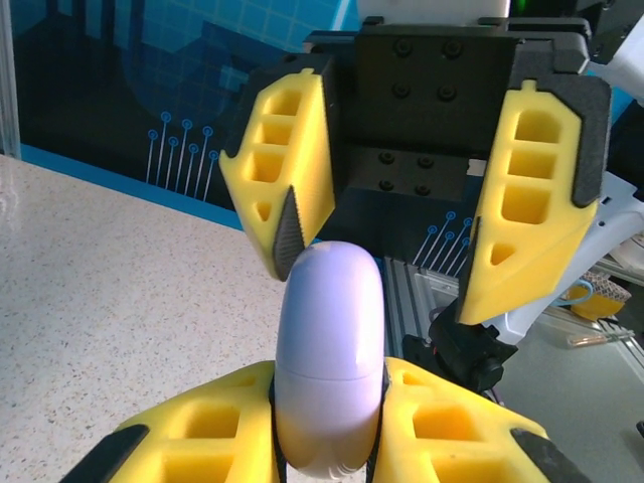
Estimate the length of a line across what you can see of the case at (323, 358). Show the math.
Actual size ≈ 1.9 cm
Endpoints: (276, 355), (384, 362)
Apparent size = √((384 - 276)² + (362 - 355)²) = 108 px
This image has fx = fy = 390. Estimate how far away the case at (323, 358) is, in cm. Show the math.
Distance from the camera = focal length × actual size / apparent size = 390 × 1.9 / 108 = 6.9 cm
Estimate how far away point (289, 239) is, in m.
0.115
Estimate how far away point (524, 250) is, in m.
0.093
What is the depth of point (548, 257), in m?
0.094
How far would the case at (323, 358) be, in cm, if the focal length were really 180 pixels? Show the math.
Distance from the camera = focal length × actual size / apparent size = 180 × 1.9 / 108 = 3.2 cm
